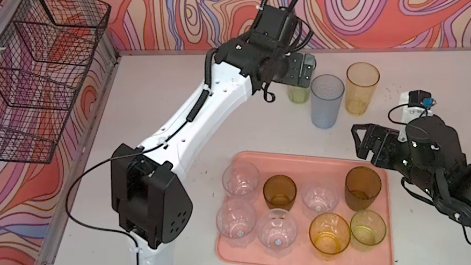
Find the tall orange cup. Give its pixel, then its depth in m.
(362, 78), 0.989 m
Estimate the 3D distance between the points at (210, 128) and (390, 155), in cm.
31.7
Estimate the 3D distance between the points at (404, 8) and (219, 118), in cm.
80.6
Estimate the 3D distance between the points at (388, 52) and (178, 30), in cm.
66.6
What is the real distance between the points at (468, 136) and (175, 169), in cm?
82.8
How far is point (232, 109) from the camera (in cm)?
58.6
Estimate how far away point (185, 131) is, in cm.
51.8
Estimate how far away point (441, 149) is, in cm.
54.3
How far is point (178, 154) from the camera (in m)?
0.498
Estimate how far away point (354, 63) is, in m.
1.012
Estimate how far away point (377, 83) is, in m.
0.983
